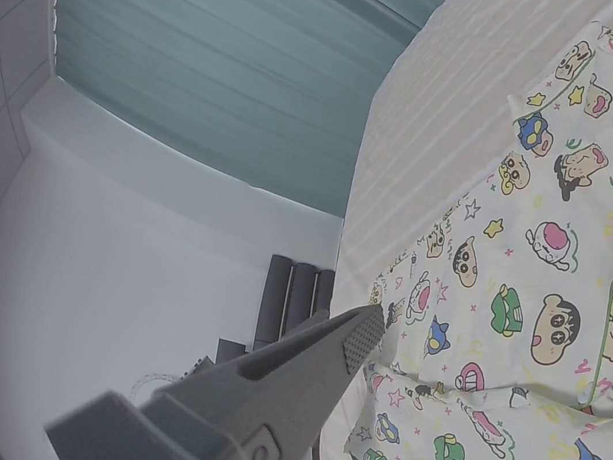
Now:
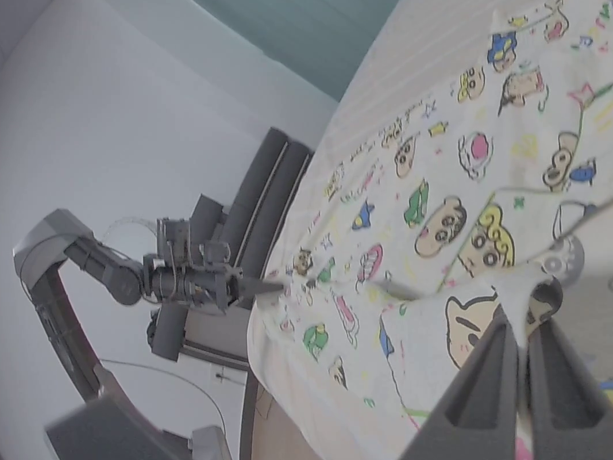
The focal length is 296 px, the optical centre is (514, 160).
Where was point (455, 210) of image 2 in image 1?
[560, 307]
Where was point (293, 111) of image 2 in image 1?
[291, 234]
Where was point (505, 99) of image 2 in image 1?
[569, 183]
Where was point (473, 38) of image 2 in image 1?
[486, 125]
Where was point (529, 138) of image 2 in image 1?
out of view
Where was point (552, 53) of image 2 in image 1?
[608, 128]
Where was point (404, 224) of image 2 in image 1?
[497, 335]
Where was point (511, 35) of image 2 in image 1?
[537, 116]
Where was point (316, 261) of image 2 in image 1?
[392, 395]
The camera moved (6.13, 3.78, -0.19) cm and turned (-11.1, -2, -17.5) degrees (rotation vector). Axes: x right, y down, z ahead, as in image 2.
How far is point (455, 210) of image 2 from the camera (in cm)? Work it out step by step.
Match in image 1: (560, 307)
Lens distortion: too large to triangulate
Estimated depth ≈ 23.4 cm
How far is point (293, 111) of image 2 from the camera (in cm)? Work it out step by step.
Match in image 1: (291, 234)
Lens distortion: too large to triangulate
Estimated depth ≈ 189.0 cm
